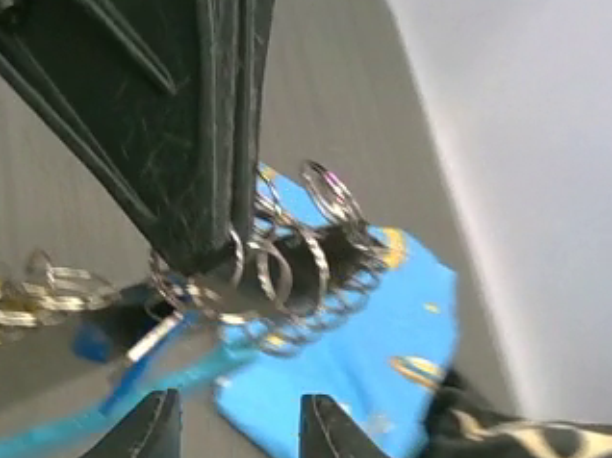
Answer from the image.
closer one? pixel (341,68) / pixel (85,187) -> pixel (85,187)
In terms of distance from the camera, does pixel (566,224) exceed pixel (35,231)? Reply YES or NO. -> YES
